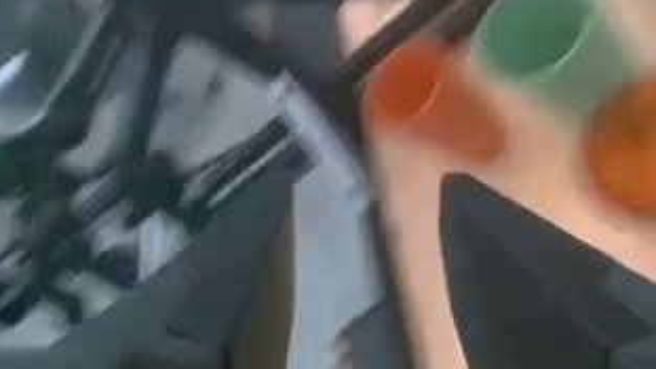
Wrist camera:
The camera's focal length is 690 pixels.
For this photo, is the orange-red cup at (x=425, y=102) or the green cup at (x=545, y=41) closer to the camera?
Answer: The green cup
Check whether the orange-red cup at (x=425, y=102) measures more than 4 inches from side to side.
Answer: No
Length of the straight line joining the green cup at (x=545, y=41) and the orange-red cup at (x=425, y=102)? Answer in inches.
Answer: 4.4 inches
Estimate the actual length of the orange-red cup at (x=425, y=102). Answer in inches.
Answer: 4.0 inches
